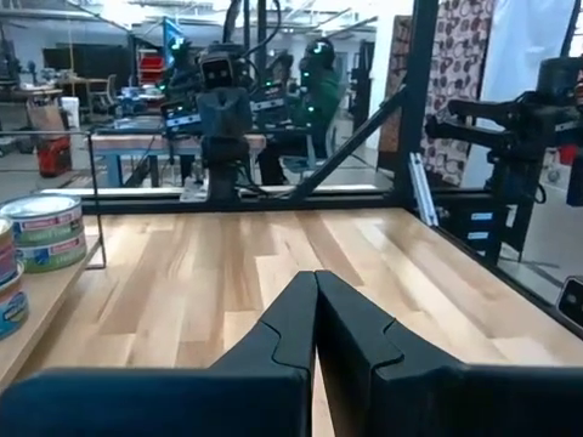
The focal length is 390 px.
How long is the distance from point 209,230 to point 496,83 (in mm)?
2494

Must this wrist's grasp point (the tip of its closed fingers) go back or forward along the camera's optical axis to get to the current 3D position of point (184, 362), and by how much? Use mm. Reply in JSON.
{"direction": "forward", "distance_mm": 243}

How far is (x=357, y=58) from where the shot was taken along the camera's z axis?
4174 millimetres

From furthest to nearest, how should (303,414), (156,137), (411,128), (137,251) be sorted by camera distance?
(156,137), (411,128), (137,251), (303,414)

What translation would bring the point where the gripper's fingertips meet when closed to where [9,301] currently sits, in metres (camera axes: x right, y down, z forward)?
(-0.233, 0.046, 0.195)

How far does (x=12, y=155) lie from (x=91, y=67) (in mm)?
1520

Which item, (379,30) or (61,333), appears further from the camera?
(379,30)

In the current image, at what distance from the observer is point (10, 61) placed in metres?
4.00

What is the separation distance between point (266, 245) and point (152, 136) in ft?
4.49

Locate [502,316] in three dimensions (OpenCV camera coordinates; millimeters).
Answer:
(234, 109, 439)

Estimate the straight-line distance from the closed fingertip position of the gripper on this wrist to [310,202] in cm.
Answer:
66.6

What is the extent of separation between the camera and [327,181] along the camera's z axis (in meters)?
0.86

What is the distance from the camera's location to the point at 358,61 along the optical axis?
13.727 feet

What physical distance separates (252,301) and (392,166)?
505 mm

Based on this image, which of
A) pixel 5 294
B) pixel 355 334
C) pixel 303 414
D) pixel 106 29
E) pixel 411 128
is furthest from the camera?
pixel 106 29

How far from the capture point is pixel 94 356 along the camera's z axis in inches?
14.01

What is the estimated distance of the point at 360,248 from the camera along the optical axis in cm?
61.0

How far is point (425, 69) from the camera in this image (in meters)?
0.71

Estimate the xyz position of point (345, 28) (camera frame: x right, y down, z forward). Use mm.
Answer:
(537, -1896, 3943)

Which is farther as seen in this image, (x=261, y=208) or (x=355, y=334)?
(x=261, y=208)

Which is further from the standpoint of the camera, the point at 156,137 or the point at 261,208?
the point at 156,137

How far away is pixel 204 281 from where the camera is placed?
49.6cm

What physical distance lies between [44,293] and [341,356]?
0.39 metres

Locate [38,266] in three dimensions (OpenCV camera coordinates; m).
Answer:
(-0.269, 0.051, 0.408)

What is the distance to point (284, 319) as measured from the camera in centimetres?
7.4

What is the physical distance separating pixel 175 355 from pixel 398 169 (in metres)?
0.58

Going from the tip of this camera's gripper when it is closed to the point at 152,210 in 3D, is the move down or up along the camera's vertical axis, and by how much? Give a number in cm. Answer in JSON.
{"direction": "up", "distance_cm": 3.5}
